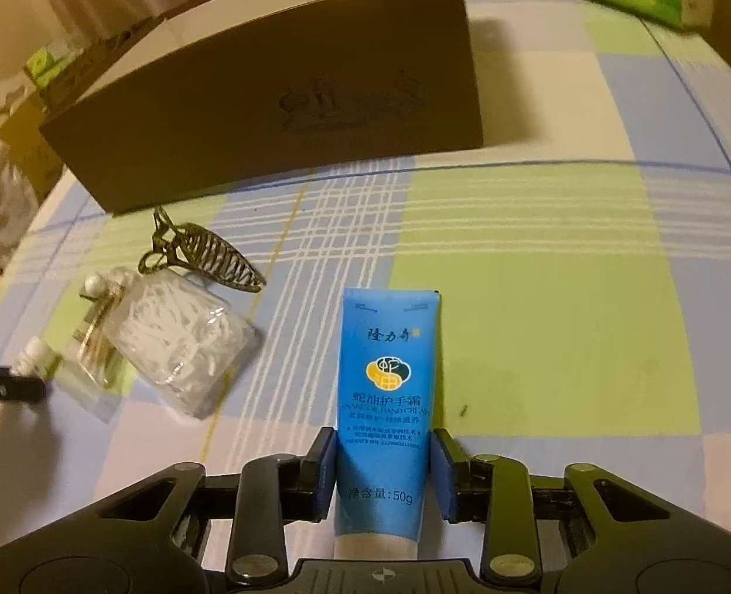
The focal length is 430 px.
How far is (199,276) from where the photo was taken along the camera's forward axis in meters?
0.274

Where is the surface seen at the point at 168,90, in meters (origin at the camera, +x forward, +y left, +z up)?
(0.250, 0.132, 0.140)

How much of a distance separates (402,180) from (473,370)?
14.1 centimetres

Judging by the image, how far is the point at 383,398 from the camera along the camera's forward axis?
13.4 centimetres

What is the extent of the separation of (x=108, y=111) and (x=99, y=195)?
0.350 feet

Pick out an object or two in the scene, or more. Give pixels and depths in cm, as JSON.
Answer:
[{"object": "blue hand cream tube", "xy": [388, 398], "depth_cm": 13.4}]

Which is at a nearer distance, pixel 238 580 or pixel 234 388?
pixel 238 580

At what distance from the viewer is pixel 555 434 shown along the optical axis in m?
0.157

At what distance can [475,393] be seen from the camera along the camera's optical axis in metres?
0.178

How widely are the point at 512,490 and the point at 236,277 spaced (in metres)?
0.216

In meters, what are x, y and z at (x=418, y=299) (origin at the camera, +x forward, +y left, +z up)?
(0.142, -0.017, -0.001)

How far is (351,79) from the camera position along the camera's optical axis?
240mm

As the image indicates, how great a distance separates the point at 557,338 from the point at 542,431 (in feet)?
0.145

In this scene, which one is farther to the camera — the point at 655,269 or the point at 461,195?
the point at 461,195

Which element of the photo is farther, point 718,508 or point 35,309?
point 35,309

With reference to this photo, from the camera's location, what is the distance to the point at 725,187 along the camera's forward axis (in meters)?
0.202

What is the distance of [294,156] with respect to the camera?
29.7cm

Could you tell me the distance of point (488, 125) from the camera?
285mm
